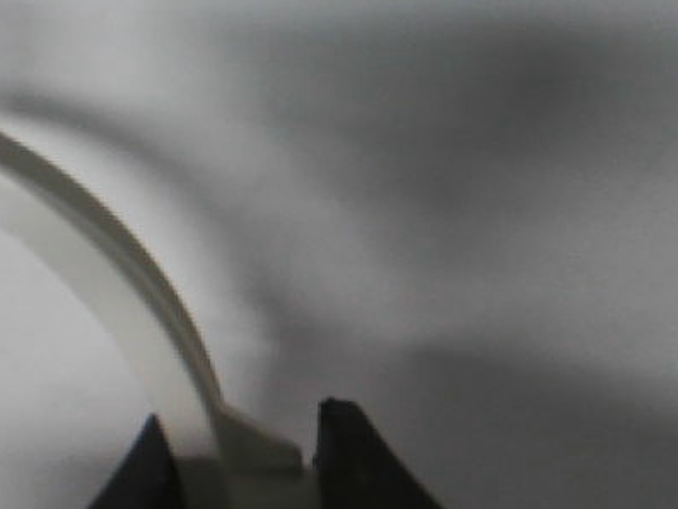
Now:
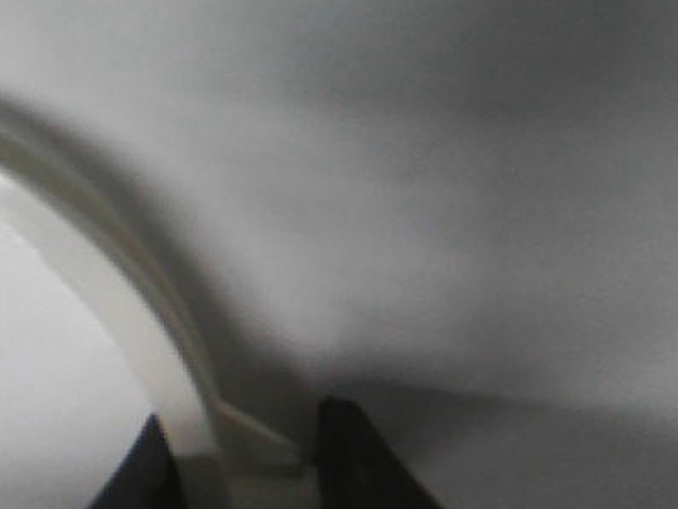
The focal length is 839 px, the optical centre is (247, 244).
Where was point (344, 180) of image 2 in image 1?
[165, 214]
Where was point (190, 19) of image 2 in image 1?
[46, 85]
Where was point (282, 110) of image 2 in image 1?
[118, 158]
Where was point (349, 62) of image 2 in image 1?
[169, 122]
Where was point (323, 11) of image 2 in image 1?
[149, 82]
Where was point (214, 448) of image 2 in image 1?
on the gripper
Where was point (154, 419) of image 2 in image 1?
on the gripper
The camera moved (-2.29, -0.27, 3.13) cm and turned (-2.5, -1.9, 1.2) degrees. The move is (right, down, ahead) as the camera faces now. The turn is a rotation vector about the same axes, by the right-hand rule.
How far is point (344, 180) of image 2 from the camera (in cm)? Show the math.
Same point in image 1: (165, 214)
Lens distortion: small
With the camera's turn undone = (165, 214) rotated by (2.5, 1.9, -1.2) degrees = (192, 179)
Disparity in x = 192 - 344 = -152 px
Pixels from centre = 192 - 247 = -55 px
Depth = (focal length * move right - pixels from centre * move ahead) / disparity = (839 * (-2.29) - (-55) * 3.13) / (-152) = (-1921.31 - (-172.15)) / (-152) = -1749.16 / (-152) = 11.5 cm
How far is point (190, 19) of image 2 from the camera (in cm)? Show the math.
Same point in image 1: (46, 85)
Lens distortion: small
With the camera's turn undone = (46, 85) rotated by (2.5, 1.9, -1.2) degrees = (70, 52)
Disparity in x = 70 - 190 = -120 px
Pixels from centre = 70 - 247 = -177 px
Depth = (focal length * move right - pixels from centre * move ahead) / disparity = (839 * (-2.29) - (-177) * 3.13) / (-120) = (-1921.31 - (-554.01)) / (-120) = -1367.3 / (-120) = 11.4 cm
